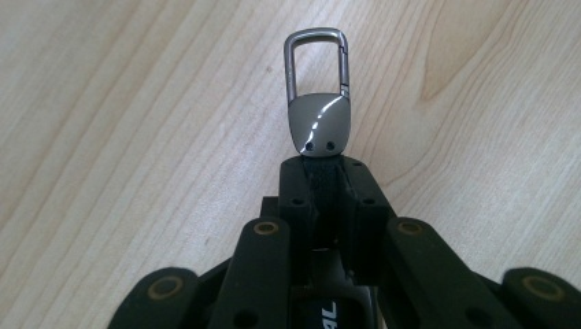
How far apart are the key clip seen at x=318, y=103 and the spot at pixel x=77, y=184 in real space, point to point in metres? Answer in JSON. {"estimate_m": 0.116}
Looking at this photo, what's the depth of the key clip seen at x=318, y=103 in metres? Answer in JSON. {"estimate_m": 0.086}
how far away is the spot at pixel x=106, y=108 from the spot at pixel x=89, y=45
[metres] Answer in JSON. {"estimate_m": 0.030}
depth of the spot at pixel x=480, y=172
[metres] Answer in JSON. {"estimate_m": 0.127}
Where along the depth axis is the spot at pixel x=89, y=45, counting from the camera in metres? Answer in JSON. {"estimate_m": 0.133}
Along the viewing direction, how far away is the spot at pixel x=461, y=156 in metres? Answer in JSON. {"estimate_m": 0.127}
